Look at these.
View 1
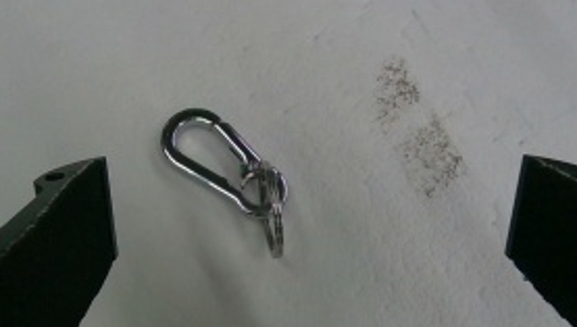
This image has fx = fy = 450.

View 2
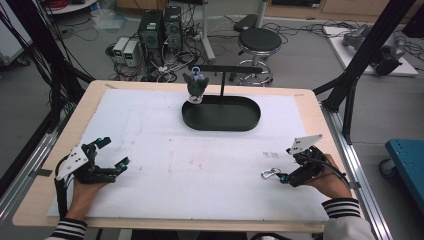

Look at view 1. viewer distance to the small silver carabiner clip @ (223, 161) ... 16 cm.
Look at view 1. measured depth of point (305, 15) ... 18 cm.
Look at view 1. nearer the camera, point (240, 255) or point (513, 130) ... Point (240, 255).
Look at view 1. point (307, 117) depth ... 17 cm.
